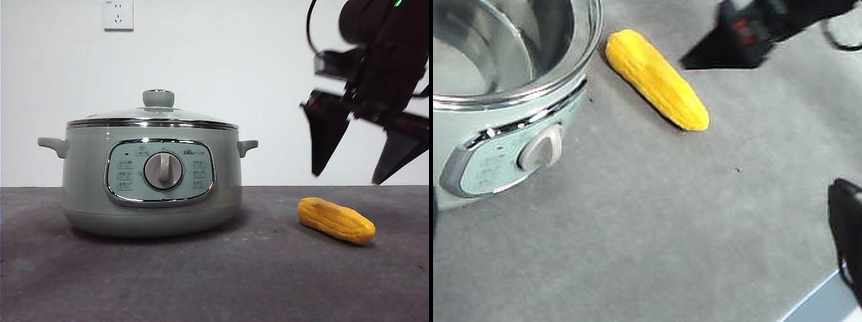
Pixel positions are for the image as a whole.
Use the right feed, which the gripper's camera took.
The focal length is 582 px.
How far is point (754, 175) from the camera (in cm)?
59.9
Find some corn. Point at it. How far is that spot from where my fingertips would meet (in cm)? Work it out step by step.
Where the fingertips would meet: pixel (633, 200), depth: about 13.3 cm
Corn: pixel (656, 78), depth: about 58.7 cm
Ahead = object depth - fingertip depth = 58.7 - 13.3 = 45.4 cm
Right of the fingertips: about 2.4 cm
Down from the fingertips: about -3.2 cm
Distance = sqrt(ahead^2 + right^2 + down^2) = sqrt(45.4^2 + 2.4^2 + (-3.2)^2) = 45.6 cm
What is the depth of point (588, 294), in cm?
43.6
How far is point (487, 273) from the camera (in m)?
0.413
